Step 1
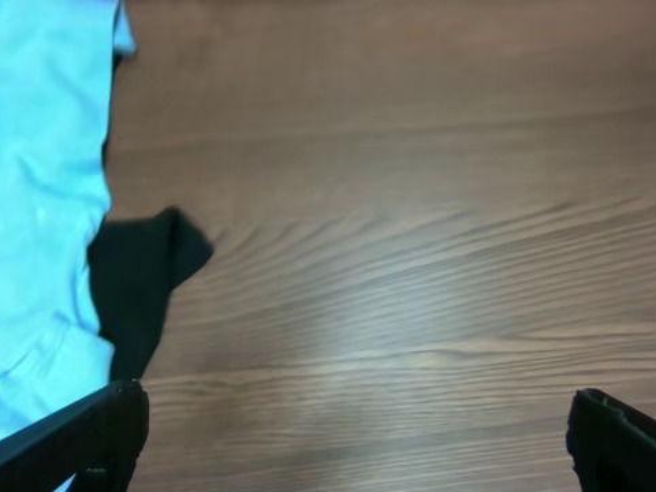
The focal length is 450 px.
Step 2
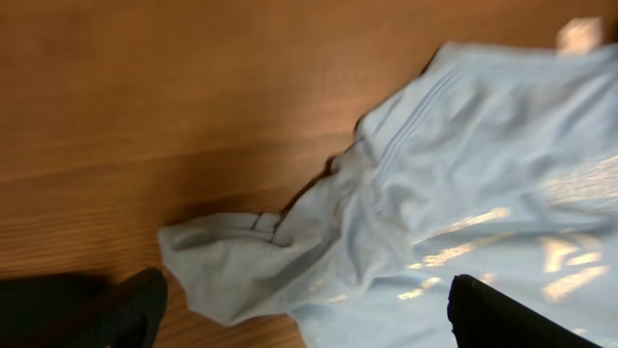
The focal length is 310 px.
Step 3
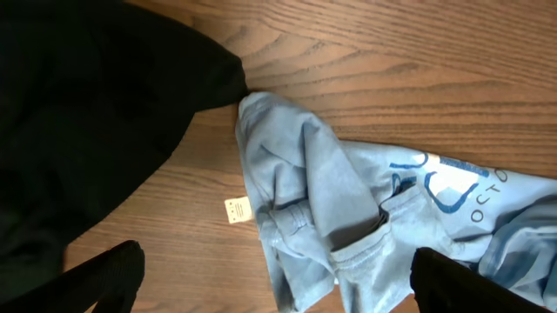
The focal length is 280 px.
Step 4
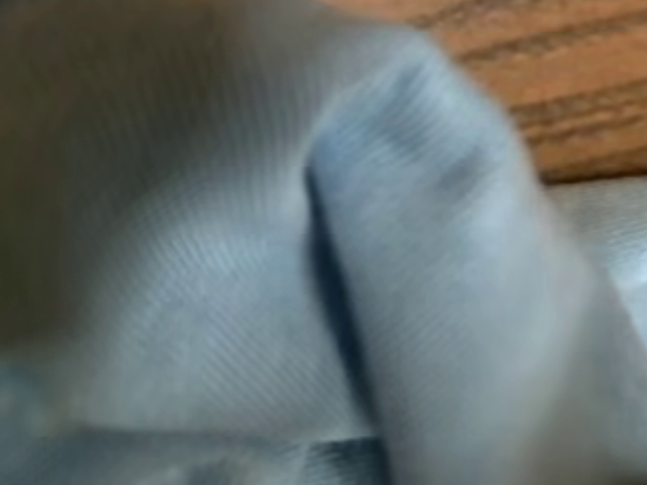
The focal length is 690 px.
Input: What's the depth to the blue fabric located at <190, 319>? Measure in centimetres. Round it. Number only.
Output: 6
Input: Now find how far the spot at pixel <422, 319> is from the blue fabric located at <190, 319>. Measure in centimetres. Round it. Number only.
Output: 2
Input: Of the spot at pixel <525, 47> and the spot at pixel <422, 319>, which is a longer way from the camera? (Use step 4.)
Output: spot at pixel <525, 47>
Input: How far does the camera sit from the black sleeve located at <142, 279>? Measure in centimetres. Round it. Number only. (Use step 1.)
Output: 37
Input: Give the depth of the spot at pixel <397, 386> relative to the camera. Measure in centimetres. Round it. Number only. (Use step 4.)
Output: 7
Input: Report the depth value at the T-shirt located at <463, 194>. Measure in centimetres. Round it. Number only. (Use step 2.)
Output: 26
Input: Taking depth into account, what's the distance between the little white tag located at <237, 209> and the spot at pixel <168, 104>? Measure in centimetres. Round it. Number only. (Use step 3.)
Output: 11
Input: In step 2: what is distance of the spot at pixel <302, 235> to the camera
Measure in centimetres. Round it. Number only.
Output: 25
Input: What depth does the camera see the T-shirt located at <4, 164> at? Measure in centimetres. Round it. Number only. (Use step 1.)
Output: 39
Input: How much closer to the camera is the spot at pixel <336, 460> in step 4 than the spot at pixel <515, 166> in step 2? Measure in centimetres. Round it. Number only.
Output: 18
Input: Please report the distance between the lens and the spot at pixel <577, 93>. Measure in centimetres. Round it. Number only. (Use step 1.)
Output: 45
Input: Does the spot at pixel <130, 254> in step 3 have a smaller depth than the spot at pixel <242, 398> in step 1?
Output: Yes.
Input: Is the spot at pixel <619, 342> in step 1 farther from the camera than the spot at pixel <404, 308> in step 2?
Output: Yes.
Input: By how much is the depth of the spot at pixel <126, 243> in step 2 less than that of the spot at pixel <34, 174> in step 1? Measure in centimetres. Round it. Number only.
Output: 15
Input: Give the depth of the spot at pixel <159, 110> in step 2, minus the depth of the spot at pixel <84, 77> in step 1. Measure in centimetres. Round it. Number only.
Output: -17
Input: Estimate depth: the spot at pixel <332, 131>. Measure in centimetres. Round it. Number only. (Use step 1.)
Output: 43
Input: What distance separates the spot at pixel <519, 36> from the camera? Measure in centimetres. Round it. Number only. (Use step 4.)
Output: 9
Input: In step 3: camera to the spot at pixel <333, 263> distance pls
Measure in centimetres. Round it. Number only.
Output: 22
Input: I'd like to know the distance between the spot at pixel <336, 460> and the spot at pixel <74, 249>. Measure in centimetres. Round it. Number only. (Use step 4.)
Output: 4
